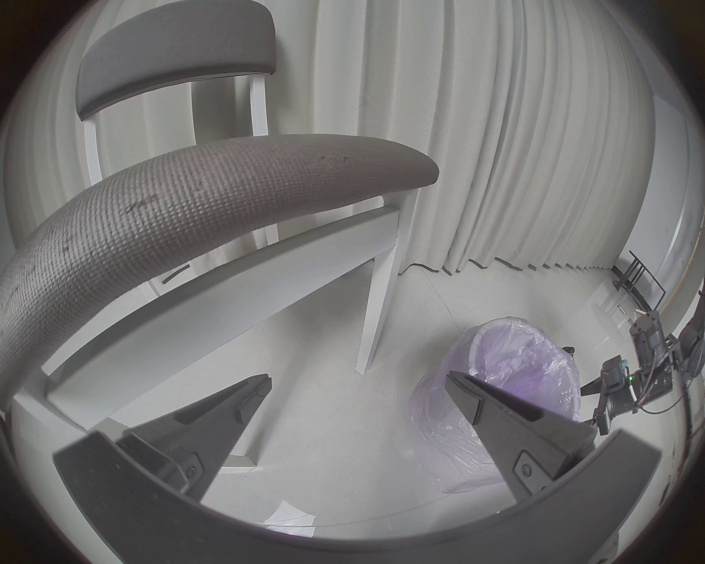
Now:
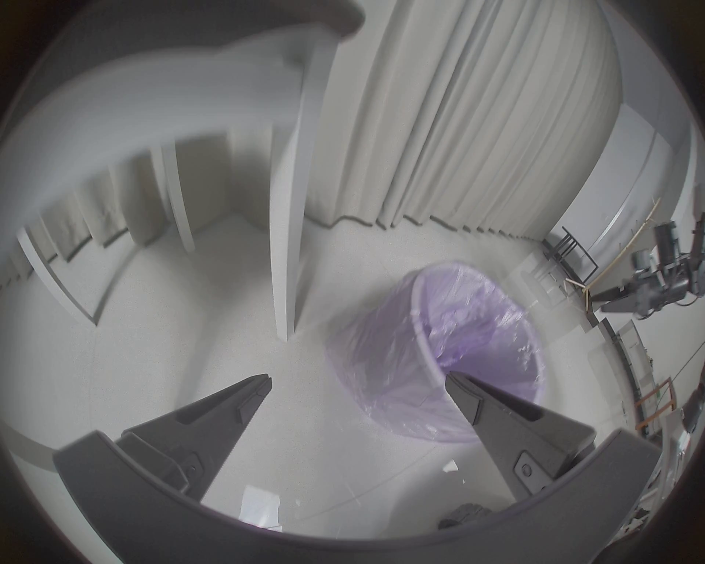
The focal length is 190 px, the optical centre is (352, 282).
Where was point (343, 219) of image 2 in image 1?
[412, 266]
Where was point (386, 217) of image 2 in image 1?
[451, 264]
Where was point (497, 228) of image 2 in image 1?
[563, 262]
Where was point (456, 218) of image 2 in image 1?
[521, 258]
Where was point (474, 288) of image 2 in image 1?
[526, 340]
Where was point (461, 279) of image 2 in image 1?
[514, 332]
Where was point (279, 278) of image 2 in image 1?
[370, 328]
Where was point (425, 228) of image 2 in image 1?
[490, 270]
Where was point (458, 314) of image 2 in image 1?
[513, 362]
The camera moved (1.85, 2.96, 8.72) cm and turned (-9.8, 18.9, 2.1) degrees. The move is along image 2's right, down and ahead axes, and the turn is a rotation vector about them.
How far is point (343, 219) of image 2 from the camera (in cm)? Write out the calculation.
Same point in image 1: (412, 266)
Lens distortion: small
With the camera's turn undone = (412, 266) rotated by (9.8, -18.9, -2.1) degrees = (347, 233)
Parallax in y = 233 - 219 = 14 px
Pixels from centre = 233 - 282 = -49 px
Depth = (focal length × move down - pixels from centre × move ahead) / parallax = (190 × 2.96 - (-49) × 8.72) / 14 = (562.4 - (-427.28)) / 14 = 989.68 / 14 = 70.7 cm
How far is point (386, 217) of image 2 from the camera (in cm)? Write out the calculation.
Same point in image 1: (451, 264)
Lens distortion: too large to triangulate
Depth ≈ 67.9 cm
